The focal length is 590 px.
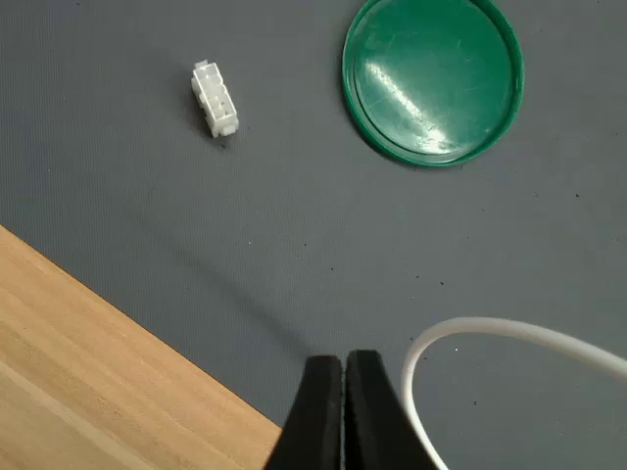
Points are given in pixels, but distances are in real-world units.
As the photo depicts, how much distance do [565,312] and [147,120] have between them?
20.6cm

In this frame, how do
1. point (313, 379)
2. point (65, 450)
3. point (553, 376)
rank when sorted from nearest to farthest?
point (313, 379) → point (65, 450) → point (553, 376)

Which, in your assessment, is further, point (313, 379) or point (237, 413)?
point (237, 413)

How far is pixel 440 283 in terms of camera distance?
26.9 cm

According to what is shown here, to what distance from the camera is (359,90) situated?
0.265m

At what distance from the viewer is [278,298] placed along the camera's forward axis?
25.8 centimetres

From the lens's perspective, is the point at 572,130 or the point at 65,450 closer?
the point at 65,450

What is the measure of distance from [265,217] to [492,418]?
0.135 metres

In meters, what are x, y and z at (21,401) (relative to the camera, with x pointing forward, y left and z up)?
(0.240, 0.117, -0.067)

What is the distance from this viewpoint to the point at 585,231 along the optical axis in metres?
0.280

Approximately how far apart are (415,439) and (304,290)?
128 mm

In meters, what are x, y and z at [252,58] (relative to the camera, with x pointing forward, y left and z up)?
(0.262, 0.027, 0.078)

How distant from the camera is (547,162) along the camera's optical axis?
0.916ft

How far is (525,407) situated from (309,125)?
6.27 inches

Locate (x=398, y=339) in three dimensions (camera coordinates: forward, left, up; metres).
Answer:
(0.264, -0.037, -0.046)

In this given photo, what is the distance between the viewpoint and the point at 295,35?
10.47 inches

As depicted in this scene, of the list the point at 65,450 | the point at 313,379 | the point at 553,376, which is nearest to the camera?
the point at 313,379

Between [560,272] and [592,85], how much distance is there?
0.091 meters

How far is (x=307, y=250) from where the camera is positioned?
261mm

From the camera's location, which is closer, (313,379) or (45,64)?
(313,379)

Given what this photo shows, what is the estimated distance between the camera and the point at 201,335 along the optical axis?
252 mm

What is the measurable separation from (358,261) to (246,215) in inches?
2.10

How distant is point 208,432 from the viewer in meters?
0.248
